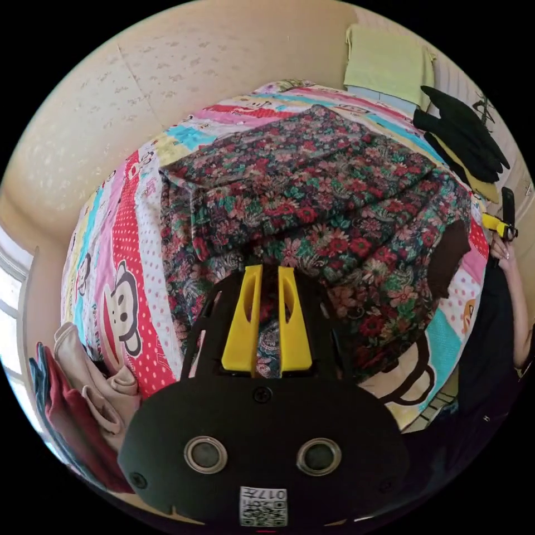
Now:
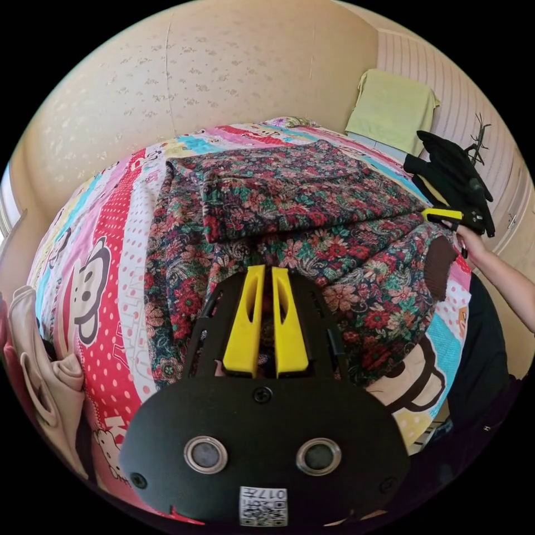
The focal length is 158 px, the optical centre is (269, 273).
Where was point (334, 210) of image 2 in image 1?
[326, 201]
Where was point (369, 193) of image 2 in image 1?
[371, 167]
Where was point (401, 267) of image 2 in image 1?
[402, 266]
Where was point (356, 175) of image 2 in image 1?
[356, 146]
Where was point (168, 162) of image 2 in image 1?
[160, 171]
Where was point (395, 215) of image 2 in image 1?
[402, 190]
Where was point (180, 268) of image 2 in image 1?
[191, 288]
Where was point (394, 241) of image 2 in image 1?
[400, 228]
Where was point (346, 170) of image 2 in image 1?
[348, 138]
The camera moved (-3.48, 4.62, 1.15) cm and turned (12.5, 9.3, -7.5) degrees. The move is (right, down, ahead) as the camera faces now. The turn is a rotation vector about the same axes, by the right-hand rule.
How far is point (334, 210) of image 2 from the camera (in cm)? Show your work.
Same point in image 1: (326, 201)
Lens distortion: too large to triangulate
Estimated depth ≈ 18.7 cm
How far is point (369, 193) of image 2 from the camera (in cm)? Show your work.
Same point in image 1: (371, 167)
Lens distortion: too large to triangulate
Estimated depth ≈ 25.7 cm
